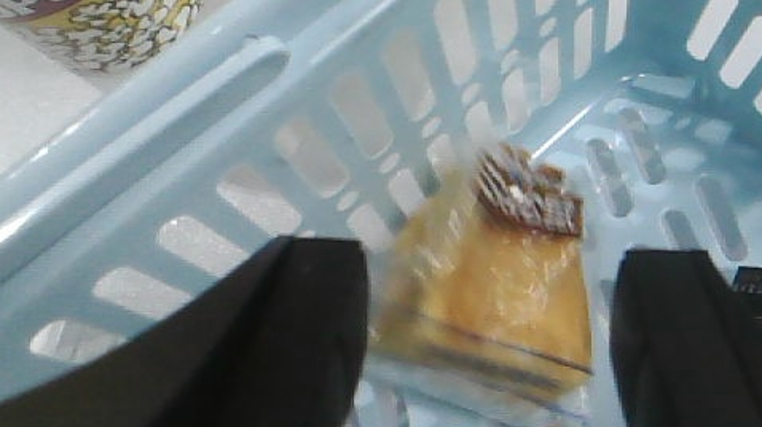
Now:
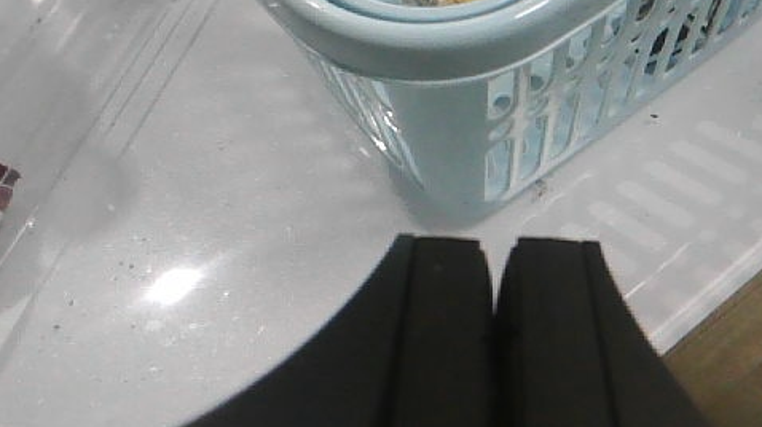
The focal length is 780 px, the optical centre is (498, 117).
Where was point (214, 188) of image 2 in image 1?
out of view
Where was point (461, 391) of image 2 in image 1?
on the gripper
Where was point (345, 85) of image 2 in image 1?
out of view
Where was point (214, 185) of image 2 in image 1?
out of view
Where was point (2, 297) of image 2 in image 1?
out of view
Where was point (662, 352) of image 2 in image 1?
out of view
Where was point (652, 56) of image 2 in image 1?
out of view
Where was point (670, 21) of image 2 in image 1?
out of view
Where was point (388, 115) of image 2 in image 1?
out of view
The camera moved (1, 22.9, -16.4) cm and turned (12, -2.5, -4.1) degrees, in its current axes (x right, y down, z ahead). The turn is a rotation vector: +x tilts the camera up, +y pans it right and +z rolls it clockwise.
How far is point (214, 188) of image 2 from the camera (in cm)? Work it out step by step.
Match in image 1: out of view, so can't triangulate
Estimated depth ≈ 40.9 cm
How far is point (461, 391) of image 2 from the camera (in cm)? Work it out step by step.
Match in image 1: it moves with the camera, so can't triangulate
Estimated depth ≈ 8.1 cm
